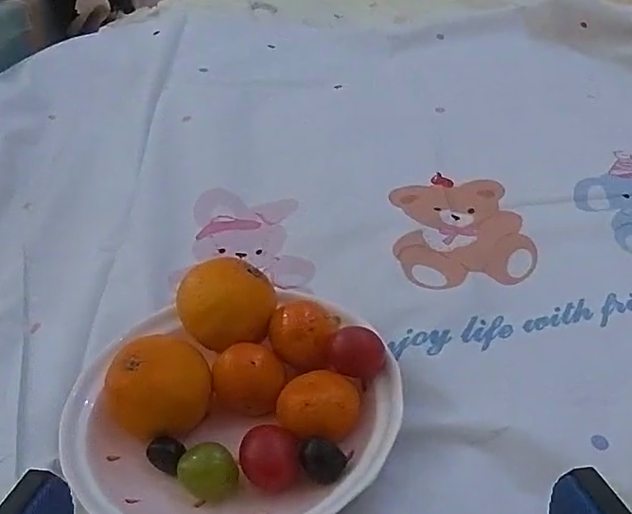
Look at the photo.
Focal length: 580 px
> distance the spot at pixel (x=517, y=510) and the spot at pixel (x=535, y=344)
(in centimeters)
Roughly 11.5 centimeters
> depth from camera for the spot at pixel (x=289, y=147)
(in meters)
Roughly 0.556 meters
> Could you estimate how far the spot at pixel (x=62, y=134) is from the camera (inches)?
Roughly 24.4 inches
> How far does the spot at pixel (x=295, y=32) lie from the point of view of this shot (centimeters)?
Roughly 82.8 centimeters
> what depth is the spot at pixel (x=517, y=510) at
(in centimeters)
Roughly 25.1 centimeters
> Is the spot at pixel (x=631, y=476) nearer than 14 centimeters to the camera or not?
No
